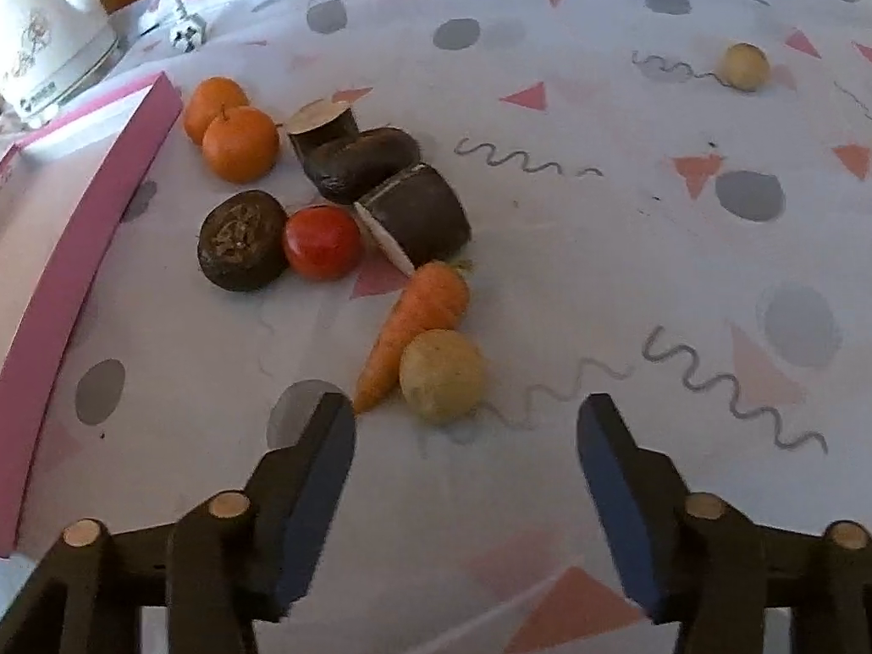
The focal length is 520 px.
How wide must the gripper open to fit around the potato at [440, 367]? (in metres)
0.024 meters.
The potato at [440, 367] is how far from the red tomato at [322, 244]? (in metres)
0.071 meters.
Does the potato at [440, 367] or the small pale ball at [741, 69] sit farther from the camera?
The small pale ball.
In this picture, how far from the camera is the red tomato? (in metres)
0.185 meters.
